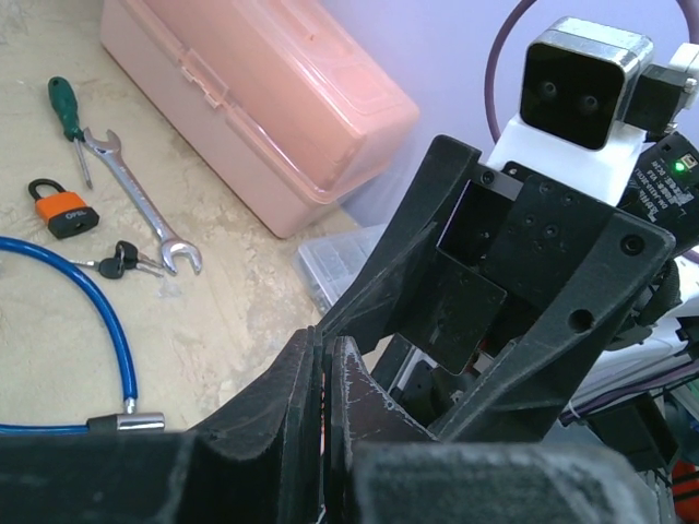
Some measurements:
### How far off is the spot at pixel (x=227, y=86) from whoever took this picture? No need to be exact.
58 centimeters

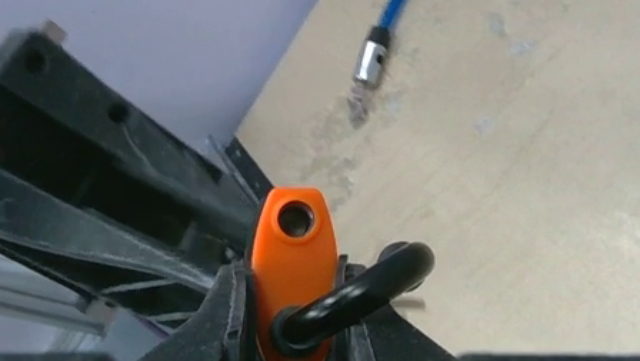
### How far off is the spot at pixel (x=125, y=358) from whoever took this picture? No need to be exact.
80 centimeters

